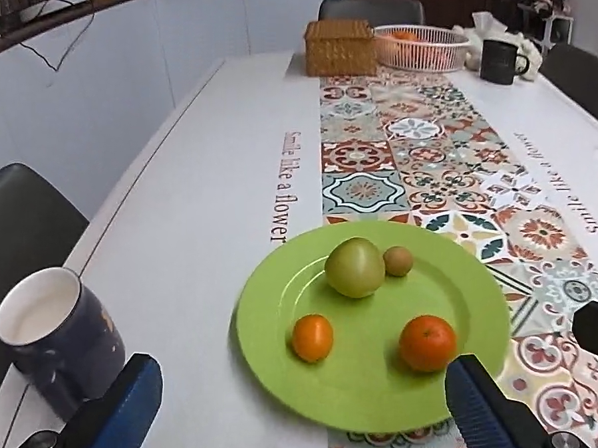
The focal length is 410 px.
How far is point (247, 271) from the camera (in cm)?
39.1
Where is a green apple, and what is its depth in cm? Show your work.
Pixel: (354, 264)
Opposite edges: (335, 289), (377, 247)
Span in the image = √((377 − 335)² + (289 − 247)²) = 59 px
True span ≈ 4.8 cm
Depth = focal length × true span / span in the image = 410 × 4.8 / 59 = 33.4 cm
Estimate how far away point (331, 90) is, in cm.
78.8
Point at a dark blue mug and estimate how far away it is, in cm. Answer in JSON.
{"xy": [66, 345], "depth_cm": 23.9}
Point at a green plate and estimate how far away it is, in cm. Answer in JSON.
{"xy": [361, 387], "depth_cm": 27.7}
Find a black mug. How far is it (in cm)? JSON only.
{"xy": [501, 57], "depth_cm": 77.5}
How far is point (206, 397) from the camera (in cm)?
28.7
